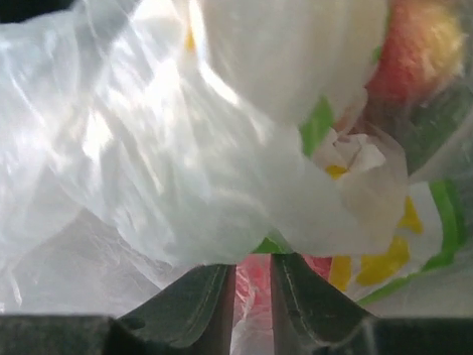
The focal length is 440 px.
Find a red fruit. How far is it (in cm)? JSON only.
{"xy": [421, 58], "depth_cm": 16.6}
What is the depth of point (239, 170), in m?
0.097
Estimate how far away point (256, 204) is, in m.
0.102
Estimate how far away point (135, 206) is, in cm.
10.0
